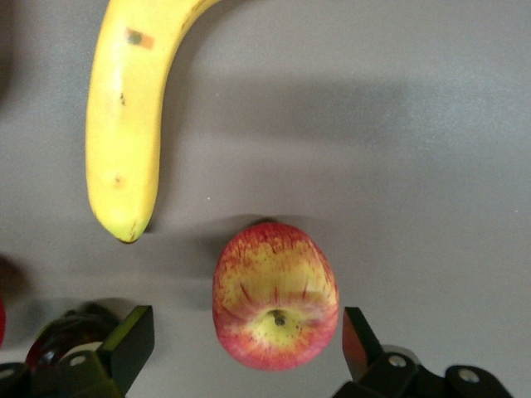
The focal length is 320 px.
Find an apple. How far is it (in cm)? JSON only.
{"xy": [275, 308], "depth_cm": 15.2}
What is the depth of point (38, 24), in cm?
16.3
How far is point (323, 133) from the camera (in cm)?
19.2
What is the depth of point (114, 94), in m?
0.141
